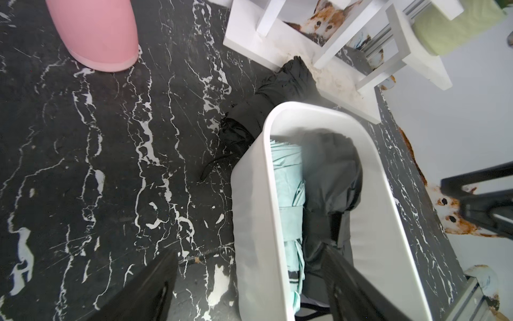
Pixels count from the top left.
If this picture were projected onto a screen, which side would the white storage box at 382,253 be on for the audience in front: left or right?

Right.

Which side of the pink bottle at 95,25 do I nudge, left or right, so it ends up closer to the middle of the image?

Left.

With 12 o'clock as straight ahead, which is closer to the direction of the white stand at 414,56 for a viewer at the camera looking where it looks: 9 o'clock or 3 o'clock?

3 o'clock.

